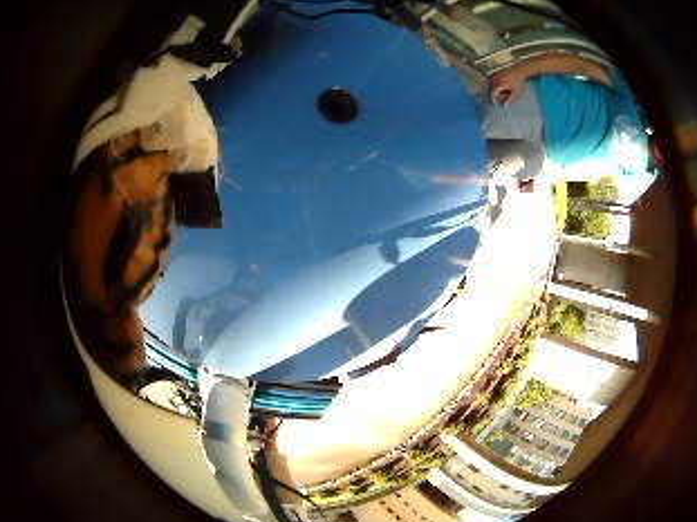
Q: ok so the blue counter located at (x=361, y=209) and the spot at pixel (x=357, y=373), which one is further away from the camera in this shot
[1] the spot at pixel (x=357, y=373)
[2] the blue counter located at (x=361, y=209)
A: [1] the spot at pixel (x=357, y=373)
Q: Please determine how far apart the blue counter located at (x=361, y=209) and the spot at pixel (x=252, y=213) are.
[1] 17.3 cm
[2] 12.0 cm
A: [1] 17.3 cm
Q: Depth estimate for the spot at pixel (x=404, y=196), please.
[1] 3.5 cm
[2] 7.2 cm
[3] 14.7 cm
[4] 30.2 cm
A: [4] 30.2 cm
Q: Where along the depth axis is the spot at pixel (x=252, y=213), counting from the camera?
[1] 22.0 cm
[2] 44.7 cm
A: [1] 22.0 cm
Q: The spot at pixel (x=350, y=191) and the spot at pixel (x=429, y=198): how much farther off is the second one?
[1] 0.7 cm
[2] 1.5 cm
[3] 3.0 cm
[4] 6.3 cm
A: [4] 6.3 cm
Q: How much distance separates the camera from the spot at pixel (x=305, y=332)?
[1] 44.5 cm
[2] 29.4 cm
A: [2] 29.4 cm
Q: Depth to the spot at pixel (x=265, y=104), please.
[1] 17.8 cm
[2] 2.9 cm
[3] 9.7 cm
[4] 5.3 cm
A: [1] 17.8 cm
